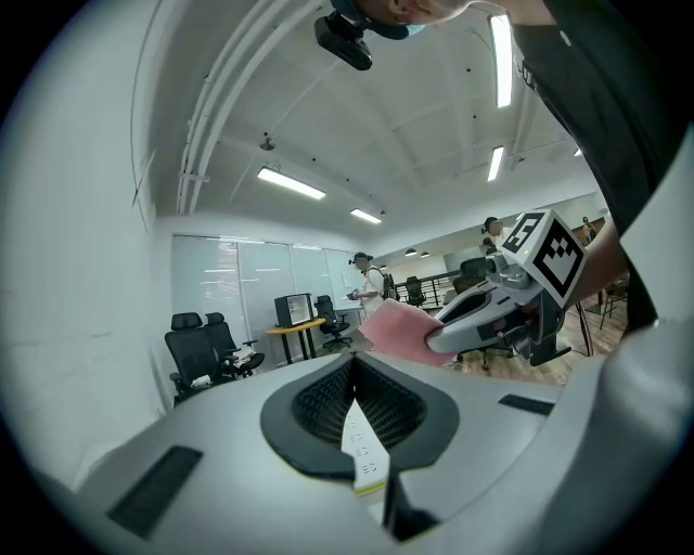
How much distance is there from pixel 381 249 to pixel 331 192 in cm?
286.1

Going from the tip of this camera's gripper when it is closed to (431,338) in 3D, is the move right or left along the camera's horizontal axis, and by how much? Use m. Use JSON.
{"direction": "right", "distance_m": 0.082}

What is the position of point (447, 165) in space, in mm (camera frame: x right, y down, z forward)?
(2464, -2848, 3359)

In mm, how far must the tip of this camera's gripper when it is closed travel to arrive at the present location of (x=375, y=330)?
100

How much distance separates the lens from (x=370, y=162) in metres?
3.180

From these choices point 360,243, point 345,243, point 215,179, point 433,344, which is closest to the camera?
point 433,344

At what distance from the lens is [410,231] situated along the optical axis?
207.58 inches

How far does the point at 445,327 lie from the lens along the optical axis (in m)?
0.163

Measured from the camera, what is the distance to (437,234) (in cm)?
479.7

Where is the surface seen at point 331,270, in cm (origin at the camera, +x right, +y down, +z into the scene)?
(-52.4, -16.4, 438.9)

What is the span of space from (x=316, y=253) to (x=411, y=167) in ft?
10.557

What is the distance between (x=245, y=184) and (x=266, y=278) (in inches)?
73.78

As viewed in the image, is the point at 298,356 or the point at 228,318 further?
the point at 298,356

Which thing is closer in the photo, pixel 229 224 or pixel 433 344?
pixel 433 344

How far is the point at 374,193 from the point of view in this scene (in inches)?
172.65

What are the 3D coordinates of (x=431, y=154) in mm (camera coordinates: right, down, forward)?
(1847, -2817, 3040)

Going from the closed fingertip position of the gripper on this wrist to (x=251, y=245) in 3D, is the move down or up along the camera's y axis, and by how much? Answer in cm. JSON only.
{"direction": "up", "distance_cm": 64.1}

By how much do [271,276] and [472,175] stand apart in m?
5.812

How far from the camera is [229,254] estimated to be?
245.2 centimetres

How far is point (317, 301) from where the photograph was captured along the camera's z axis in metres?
3.642

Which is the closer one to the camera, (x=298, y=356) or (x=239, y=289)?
(x=239, y=289)

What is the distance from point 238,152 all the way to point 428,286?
616.8 cm

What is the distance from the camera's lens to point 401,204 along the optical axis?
5.217 metres

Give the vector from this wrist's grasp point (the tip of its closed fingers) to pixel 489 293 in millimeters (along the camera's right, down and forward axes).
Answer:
(150, -34, 44)

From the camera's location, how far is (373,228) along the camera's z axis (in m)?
5.974

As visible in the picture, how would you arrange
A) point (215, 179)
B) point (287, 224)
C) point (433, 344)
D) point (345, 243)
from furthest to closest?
1. point (345, 243)
2. point (287, 224)
3. point (215, 179)
4. point (433, 344)

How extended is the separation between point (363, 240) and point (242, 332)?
16.615ft
